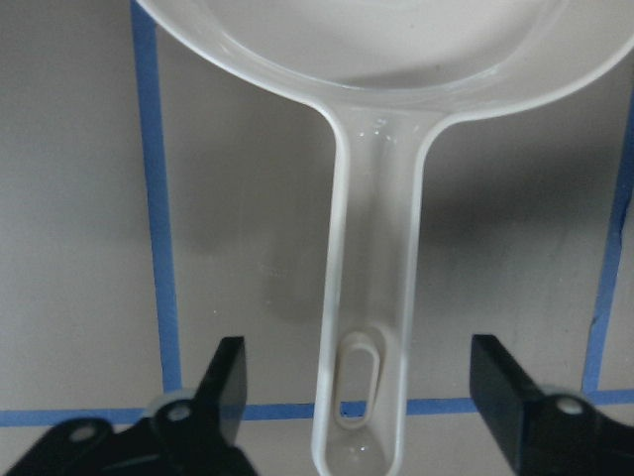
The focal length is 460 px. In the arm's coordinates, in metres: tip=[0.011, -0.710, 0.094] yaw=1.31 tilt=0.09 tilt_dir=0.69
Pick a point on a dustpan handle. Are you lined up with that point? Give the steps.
Dustpan handle: pixel (371, 298)
Going straight down, the gripper lands at: (346, 301)
Error right in the picture ≈ 0.012 m
Error up in the picture ≈ -0.001 m
Picture right, in the arm's axes = (cos(yaw), sin(yaw)) = (cos(1.31), sin(1.31)) = (0.258, 0.966)
Picture up, in the arm's axes = (-sin(yaw), cos(yaw)) = (-0.966, 0.258)
Move = error right * picture right + error up * picture up = 0.012 * (0.258, 0.966) + (-0.001) * (-0.966, 0.258) = (0.004, 0.011) m
New position = tip + move = (0.011, -0.710) + (0.004, 0.011) = (0.015, -0.699) m
Length of the move = sqrt(0.004^2 + 0.011^2) = 0.012 m
Lined up (within 0.02 m)? 0.012 < 0.02, so yes
